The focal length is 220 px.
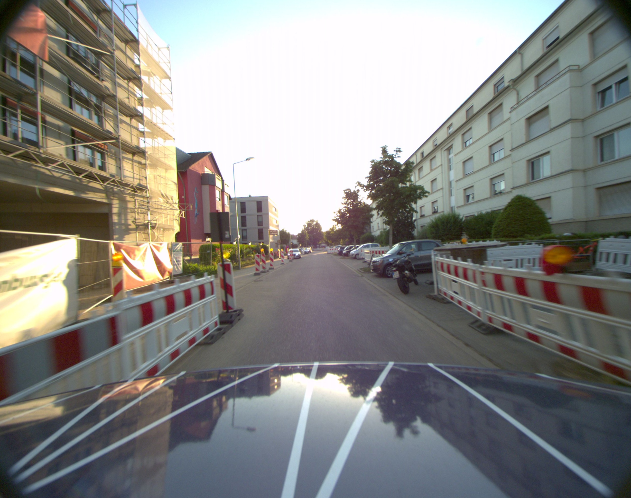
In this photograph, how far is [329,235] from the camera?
2274 inches

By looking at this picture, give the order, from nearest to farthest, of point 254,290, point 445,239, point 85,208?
point 254,290 → point 85,208 → point 445,239

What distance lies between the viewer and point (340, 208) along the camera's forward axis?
87.9 feet

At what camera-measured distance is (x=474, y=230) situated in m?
17.6

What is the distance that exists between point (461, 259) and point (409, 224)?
29.4m

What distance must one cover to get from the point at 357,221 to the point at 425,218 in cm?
1524

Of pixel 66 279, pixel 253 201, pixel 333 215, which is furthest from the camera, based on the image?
pixel 253 201

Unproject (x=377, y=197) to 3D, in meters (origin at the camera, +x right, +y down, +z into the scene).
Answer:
(3.37, -2.99, 12.26)

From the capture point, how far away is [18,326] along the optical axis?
3.45m

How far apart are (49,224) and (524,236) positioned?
25.6 meters

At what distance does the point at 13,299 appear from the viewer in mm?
3428

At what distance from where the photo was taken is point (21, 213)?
10.3m

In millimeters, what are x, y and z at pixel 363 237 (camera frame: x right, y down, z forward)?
(12251, -3675, 58326)

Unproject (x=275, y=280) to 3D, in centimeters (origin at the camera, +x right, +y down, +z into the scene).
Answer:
(-210, 152, 1140)

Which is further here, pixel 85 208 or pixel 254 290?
pixel 85 208

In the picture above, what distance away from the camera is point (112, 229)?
37.4 ft

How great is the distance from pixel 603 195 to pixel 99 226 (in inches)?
1132

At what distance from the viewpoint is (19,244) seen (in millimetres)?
3511

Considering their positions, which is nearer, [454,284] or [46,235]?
[454,284]

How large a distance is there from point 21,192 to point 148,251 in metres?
4.77

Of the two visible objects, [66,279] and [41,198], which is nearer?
[66,279]

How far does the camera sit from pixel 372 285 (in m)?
9.16

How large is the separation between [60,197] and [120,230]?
9.13ft
